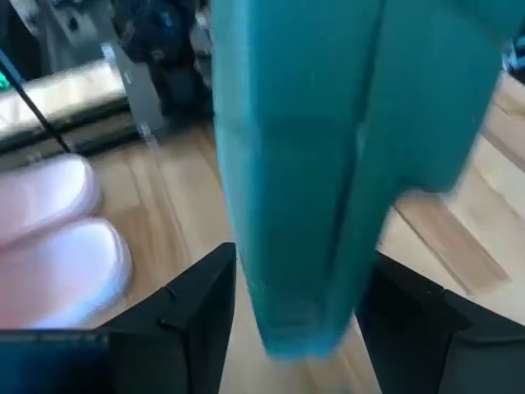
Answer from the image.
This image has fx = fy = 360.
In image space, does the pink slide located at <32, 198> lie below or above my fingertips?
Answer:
The pink slide located at <32, 198> appears above the fingertips in the image.
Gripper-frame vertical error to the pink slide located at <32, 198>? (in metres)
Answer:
The gripper should go 0.056m down.
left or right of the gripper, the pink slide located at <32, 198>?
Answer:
That's left.
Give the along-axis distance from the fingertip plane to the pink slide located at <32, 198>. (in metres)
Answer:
0.213m more.
